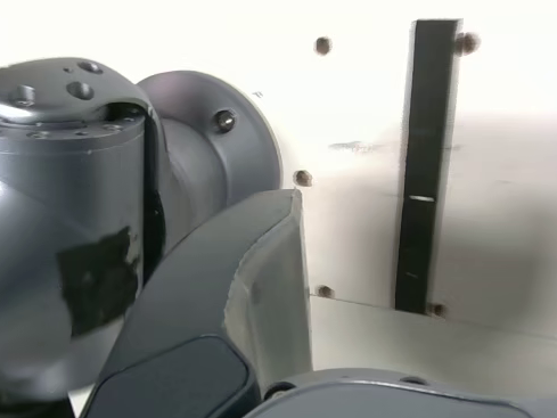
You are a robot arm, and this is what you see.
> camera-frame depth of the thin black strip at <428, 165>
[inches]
8.4in from the camera.
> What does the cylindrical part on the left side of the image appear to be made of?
Grey metal, by appearance
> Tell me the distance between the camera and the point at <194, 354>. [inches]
Estimated at 2.8in.
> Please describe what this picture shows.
The picture shows a close view of grey mechanical parts, apparently belonging to a robot, in front of a white surface with small round holes and a long, narrow black strip or slot.
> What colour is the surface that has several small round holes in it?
The surface with the small round holes is white.
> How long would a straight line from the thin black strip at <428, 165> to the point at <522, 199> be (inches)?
~1.8in
